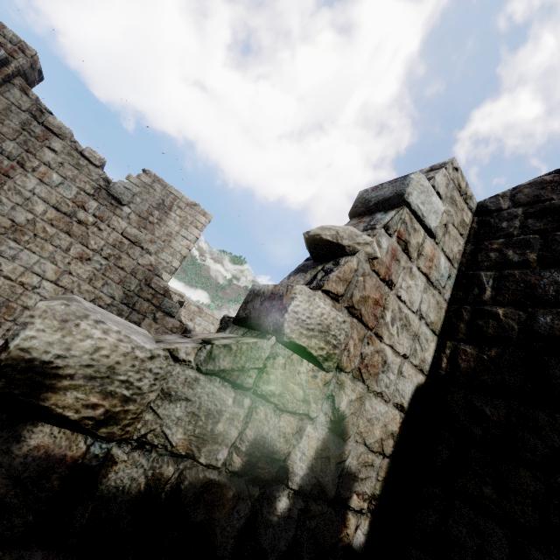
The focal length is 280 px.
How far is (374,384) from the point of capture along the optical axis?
2598 mm

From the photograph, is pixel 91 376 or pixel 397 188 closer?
pixel 91 376

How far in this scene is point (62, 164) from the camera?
8.80 m

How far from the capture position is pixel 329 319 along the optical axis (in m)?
2.24

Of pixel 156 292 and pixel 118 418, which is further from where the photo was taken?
pixel 156 292

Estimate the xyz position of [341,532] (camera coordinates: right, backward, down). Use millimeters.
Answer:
(506, -2297, 2071)

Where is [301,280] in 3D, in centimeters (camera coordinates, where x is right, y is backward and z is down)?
(20, -263, 0)

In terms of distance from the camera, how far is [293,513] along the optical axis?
203 cm

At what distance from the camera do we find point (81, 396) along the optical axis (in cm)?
131

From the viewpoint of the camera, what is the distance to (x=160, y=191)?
15055mm

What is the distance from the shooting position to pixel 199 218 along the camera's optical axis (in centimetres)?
1572

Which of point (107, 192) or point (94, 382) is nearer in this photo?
point (94, 382)

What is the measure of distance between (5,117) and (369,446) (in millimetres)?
12130

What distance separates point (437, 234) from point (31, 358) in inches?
147

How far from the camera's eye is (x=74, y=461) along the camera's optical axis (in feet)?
4.33

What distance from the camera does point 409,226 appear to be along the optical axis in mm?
3002

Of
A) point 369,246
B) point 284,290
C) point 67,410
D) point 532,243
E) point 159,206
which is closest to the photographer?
point 67,410

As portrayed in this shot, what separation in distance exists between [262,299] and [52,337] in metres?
1.42

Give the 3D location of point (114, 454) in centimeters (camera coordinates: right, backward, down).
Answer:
(-84, -141, 88)

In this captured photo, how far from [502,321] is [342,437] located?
2.05 metres

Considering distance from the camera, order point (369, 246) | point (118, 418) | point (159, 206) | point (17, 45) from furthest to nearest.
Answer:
point (159, 206)
point (17, 45)
point (369, 246)
point (118, 418)

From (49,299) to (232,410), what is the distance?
119 centimetres

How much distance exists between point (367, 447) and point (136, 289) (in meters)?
9.38
